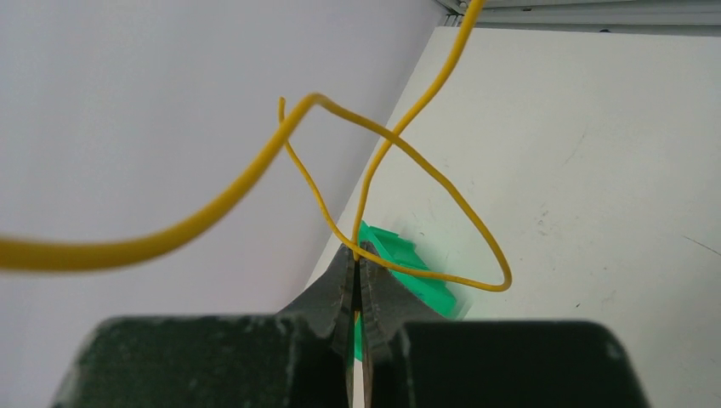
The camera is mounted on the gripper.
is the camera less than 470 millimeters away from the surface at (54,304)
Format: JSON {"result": false}
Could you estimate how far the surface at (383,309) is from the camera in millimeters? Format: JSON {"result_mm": 81}
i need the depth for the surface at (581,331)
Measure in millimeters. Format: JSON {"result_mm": 33}
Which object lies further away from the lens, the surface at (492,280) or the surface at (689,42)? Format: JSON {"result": "surface at (492,280)"}
